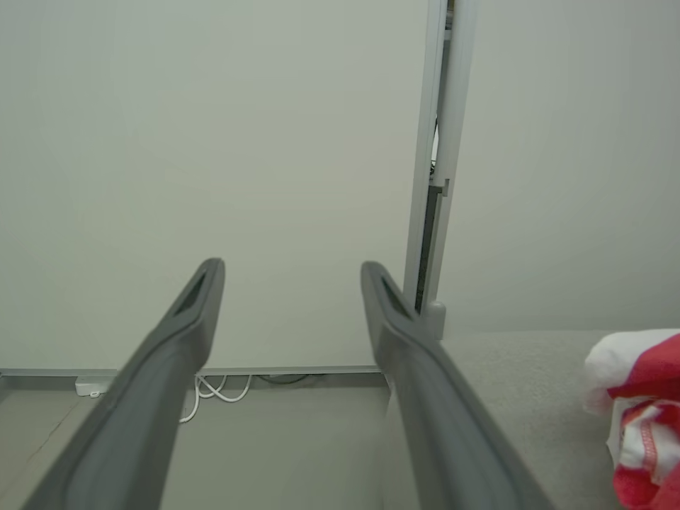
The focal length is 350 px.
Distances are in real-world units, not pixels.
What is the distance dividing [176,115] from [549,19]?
64.7 centimetres

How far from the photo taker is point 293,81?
57.6cm

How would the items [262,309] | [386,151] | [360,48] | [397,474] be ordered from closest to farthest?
[397,474]
[360,48]
[386,151]
[262,309]

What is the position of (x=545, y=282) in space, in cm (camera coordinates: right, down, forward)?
(42.8, 5.9, 77.5)

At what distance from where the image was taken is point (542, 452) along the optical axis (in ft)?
0.970

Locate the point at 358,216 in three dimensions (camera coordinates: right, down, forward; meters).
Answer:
(0.032, -0.074, 0.677)

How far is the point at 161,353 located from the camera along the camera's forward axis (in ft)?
0.226

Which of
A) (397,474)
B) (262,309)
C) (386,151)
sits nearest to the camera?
(397,474)

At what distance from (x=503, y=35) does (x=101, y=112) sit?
69.8 centimetres

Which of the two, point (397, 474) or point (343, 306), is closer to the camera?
point (397, 474)

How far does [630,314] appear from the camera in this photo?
2.713ft

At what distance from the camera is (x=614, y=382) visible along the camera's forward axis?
0.833 ft

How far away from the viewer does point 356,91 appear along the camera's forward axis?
1.954 feet

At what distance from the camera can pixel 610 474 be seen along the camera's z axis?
26.9cm

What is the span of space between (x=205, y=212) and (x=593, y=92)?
73.3cm

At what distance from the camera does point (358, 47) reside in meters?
0.570

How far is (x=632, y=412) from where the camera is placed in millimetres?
246

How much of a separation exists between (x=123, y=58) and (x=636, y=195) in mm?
981

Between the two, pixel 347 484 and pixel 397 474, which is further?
pixel 347 484

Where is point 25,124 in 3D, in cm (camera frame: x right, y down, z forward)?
(-56.1, -23.6, 53.6)

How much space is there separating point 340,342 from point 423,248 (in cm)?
27.2

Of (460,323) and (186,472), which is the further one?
(460,323)

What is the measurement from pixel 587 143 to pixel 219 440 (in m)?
0.914
